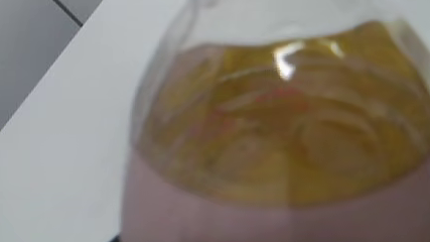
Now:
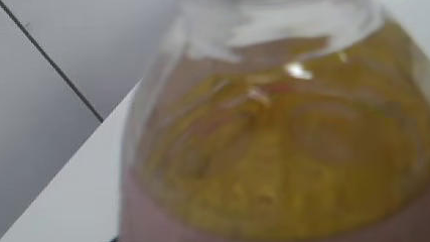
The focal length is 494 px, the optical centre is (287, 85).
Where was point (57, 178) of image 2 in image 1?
[41, 85]
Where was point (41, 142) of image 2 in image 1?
[23, 52]
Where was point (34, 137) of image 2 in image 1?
[15, 47]
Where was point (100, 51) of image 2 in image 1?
out of view
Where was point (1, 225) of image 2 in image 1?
out of view
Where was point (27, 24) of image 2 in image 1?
out of view
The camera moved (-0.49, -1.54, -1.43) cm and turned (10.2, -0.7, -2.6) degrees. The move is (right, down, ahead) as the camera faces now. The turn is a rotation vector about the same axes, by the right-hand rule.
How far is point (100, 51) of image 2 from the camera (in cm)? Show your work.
In image 1: out of view, so can't triangulate
Estimated depth ~ 58.3 cm
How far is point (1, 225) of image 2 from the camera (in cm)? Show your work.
In image 1: out of view, so can't triangulate
Estimated depth ~ 53.3 cm
